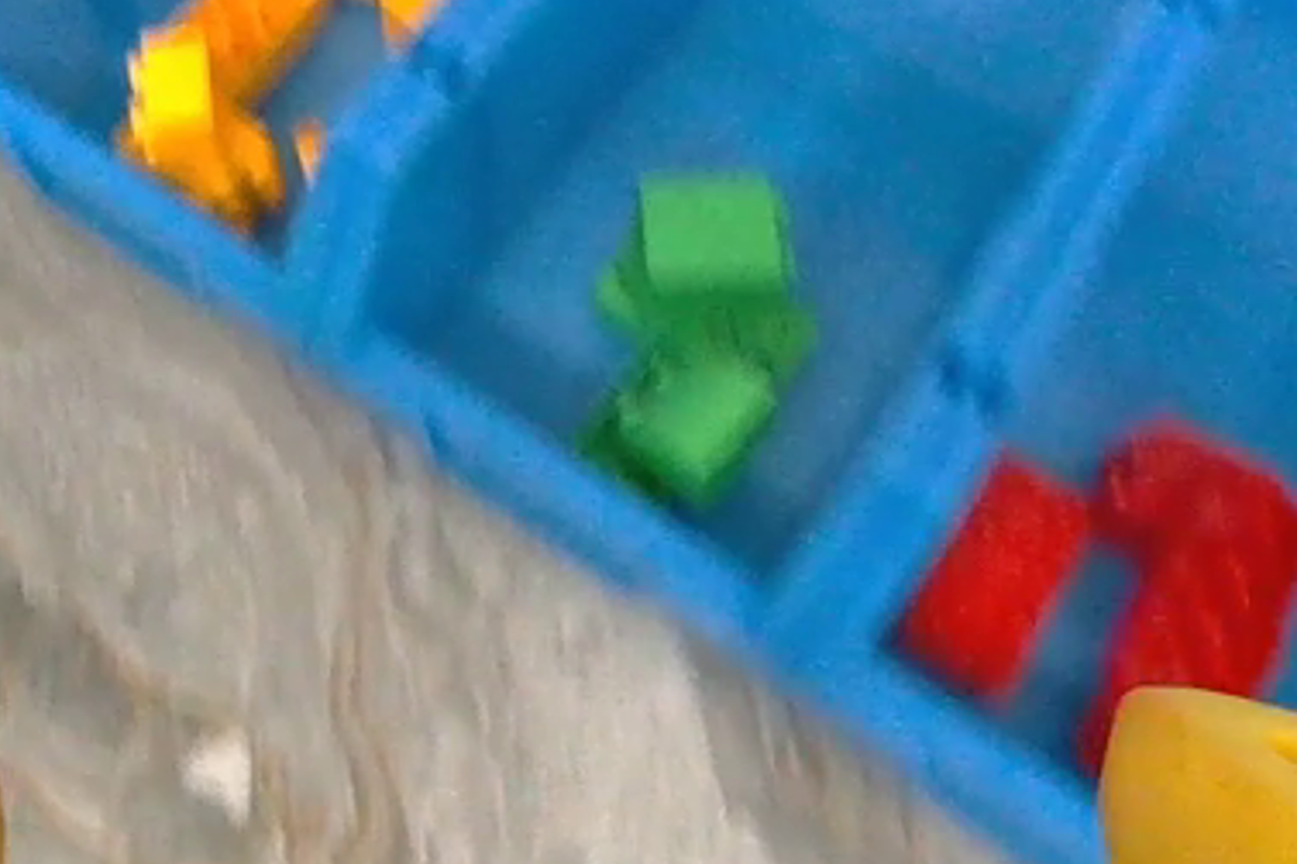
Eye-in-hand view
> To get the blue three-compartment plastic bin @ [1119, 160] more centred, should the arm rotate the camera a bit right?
yes
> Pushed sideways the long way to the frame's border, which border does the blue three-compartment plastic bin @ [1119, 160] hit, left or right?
left
